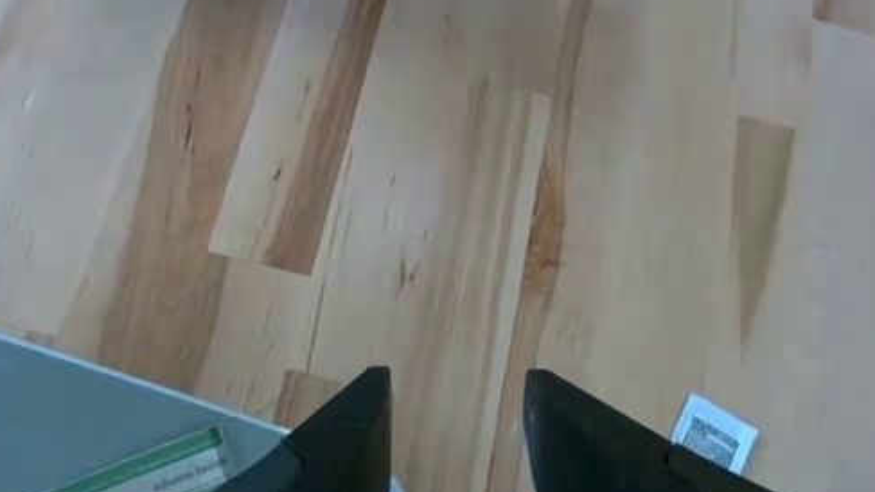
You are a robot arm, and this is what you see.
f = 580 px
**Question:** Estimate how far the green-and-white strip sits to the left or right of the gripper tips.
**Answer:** Just about 107 millimetres left.

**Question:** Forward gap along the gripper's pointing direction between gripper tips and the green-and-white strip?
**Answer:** 78 millimetres from the fingertips.

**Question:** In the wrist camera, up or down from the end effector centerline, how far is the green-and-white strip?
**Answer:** 81 millimetres down.

